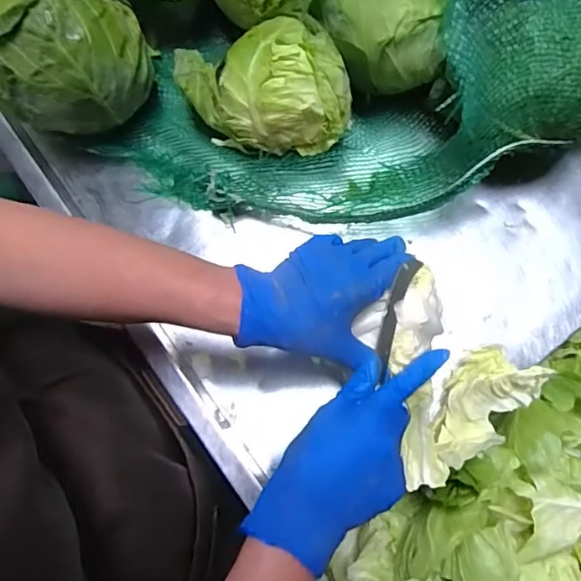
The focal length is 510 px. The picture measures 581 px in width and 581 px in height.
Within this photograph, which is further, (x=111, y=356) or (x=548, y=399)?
(x=548, y=399)

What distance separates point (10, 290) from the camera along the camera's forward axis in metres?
0.35

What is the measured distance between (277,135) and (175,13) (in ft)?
0.71

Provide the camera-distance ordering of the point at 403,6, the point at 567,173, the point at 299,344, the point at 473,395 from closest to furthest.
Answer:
the point at 299,344
the point at 403,6
the point at 473,395
the point at 567,173

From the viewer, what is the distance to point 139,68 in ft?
1.80

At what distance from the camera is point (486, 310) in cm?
54.1

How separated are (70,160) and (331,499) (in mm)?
474

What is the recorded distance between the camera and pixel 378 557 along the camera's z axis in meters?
0.67

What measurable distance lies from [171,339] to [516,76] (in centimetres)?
43.3

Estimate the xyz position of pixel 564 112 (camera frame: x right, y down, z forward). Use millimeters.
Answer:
(260, -169, 449)

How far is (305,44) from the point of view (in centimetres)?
48.2

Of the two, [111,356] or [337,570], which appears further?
[337,570]

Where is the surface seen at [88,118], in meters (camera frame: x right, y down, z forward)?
(-0.205, -0.179, 0.549)

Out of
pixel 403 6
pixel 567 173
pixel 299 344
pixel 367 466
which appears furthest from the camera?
pixel 567 173

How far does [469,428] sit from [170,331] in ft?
1.07

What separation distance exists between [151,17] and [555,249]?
0.54 metres

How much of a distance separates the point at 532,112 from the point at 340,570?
61.8 cm

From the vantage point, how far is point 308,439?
1.251ft

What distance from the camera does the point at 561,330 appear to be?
52.9cm

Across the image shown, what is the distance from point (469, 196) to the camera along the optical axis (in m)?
0.58

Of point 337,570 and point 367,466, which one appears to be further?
point 337,570

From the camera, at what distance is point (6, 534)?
24.8 centimetres

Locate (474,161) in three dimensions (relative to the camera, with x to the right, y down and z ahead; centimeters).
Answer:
(18.6, -13.0, 48.8)
